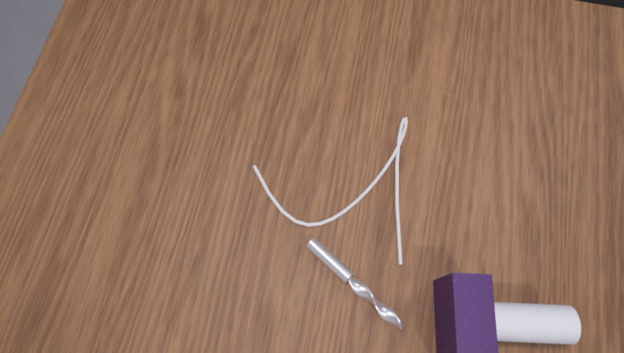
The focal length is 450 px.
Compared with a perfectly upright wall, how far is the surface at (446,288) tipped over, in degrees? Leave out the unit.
0
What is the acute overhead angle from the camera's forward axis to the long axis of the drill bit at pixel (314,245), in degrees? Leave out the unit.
47
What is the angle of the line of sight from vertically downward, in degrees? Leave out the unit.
19
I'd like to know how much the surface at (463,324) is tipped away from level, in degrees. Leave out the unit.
0
